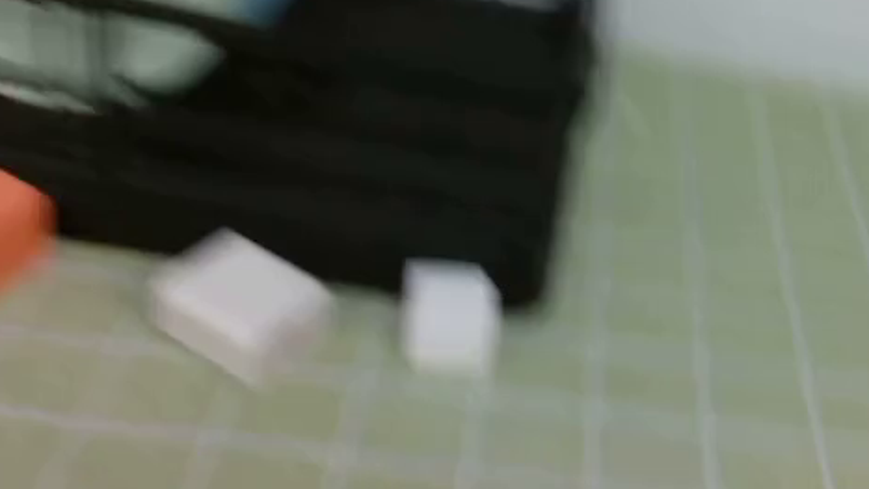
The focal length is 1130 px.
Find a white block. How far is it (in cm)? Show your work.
Location: (229, 300)
Endpoints: (206, 358), (269, 253)
Size in the image = sqrt((269 - 206)^2 + (358 - 253)^2) = 122 px
Physical size ≈ 5.0 cm
Depth = focal length * physical size / size in the image = 1130 * 5.0 / 122 = 46.3 cm
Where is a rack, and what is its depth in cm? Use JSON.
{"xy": [371, 132], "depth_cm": 58.3}
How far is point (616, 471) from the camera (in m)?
0.451
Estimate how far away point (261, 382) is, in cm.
45.3
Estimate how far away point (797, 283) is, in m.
0.574
